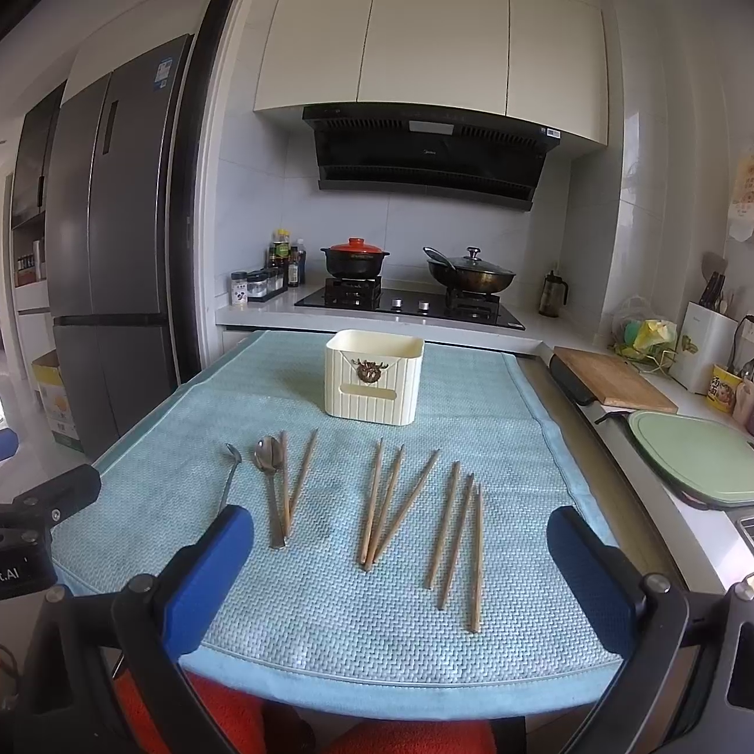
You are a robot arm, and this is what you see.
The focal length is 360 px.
Q1. The red-lidded black pot at pixel <357, 260> is where the wooden cutting board at pixel <612, 380> needs to go. Does it have to move closer to the camera or farther from the camera? Answer in JSON.
A1. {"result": "farther"}

Q2. Where the wooden cutting board at pixel <612, 380> is the reference, is the light-blue towel at pixel <305, 629> right or left of it in the photo? Answer in JSON.
A2. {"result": "left"}

Q3. Toward the wooden cutting board at pixel <612, 380>: must the cream utensil holder at pixel <370, 370> shift left or right in the frame? Answer in JSON.
A3. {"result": "right"}

